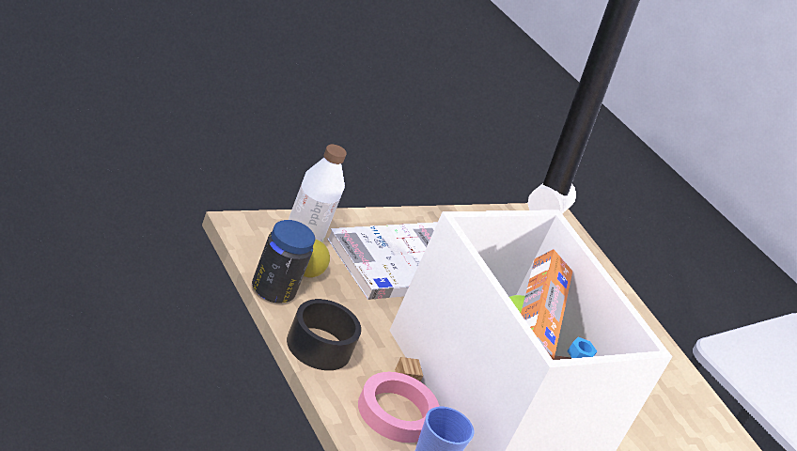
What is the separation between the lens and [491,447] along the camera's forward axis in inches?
75.23

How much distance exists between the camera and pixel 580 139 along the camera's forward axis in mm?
2200

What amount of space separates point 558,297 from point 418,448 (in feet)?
0.949

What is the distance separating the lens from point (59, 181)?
12.047 ft

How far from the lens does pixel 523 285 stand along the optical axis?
84.96 inches

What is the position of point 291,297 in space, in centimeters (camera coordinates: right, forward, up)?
(-15.0, 208.0, -10.1)

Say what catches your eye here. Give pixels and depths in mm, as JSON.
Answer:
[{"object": "jar", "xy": [284, 261], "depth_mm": 2029}, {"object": "box", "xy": [547, 298], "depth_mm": 1965}]

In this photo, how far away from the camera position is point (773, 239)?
455.3 centimetres

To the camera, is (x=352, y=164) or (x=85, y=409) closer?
(x=85, y=409)

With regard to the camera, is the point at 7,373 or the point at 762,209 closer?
the point at 7,373

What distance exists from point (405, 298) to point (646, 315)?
1.602 feet

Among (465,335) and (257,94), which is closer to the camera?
(465,335)

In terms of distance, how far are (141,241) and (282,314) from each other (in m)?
1.604

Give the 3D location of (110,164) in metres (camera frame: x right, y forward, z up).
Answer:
(-0.742, 3.799, 0.156)

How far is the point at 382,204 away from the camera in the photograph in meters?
4.079

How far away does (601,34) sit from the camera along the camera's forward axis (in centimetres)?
211.9

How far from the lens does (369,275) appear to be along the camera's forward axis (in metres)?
2.170

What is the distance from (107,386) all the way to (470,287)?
1444 millimetres
